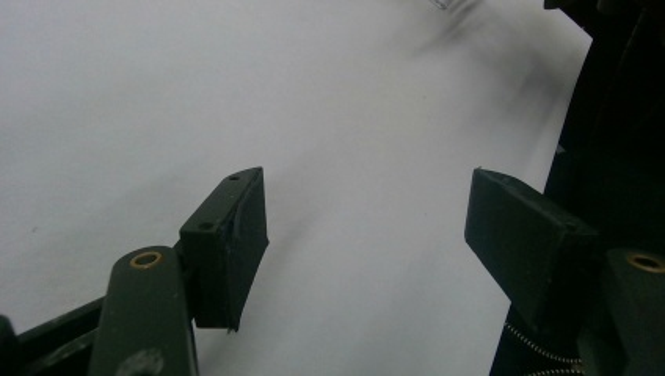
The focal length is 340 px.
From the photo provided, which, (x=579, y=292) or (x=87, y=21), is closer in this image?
(x=579, y=292)

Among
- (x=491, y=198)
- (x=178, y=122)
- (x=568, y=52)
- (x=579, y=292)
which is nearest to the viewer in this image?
(x=579, y=292)

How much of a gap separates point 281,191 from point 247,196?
0.267 ft

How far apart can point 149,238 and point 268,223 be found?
4.9 centimetres

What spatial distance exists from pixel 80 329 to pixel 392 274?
0.136 metres

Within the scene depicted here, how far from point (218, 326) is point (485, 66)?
31.8cm

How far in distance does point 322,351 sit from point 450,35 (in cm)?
29.0

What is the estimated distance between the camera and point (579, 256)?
7.0cm

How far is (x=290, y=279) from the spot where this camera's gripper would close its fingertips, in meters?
0.062

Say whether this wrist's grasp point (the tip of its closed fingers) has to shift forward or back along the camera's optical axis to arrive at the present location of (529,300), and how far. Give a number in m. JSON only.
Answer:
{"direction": "back", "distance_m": 0.032}

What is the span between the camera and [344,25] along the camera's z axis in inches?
9.86

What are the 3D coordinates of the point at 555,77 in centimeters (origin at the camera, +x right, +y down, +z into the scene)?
(23.7, -11.8, 35.8)

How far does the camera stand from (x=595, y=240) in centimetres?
6.9

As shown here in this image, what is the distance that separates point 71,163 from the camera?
0.448 ft

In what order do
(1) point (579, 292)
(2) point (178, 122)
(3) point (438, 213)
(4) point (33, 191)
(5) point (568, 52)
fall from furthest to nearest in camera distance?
(5) point (568, 52) → (3) point (438, 213) → (2) point (178, 122) → (4) point (33, 191) → (1) point (579, 292)

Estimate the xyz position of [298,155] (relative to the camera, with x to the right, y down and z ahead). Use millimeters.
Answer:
(-18, -17, 182)

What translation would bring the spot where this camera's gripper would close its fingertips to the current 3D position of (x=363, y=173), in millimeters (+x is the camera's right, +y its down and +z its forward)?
(7, -11, 83)

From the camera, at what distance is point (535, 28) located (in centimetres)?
39.4

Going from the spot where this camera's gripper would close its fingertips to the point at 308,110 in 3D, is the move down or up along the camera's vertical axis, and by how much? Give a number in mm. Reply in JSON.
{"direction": "up", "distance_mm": 48}

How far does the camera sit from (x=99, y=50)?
164 millimetres

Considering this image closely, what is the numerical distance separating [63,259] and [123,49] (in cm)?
10.7

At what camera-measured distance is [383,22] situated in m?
0.274

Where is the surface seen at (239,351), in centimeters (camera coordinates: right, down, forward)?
(-3.6, 6.3, 13.0)

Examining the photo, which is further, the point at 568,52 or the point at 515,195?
the point at 568,52

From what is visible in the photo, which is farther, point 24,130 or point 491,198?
point 24,130

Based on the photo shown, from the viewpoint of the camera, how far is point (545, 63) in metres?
0.363

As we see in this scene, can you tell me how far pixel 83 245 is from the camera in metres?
0.126
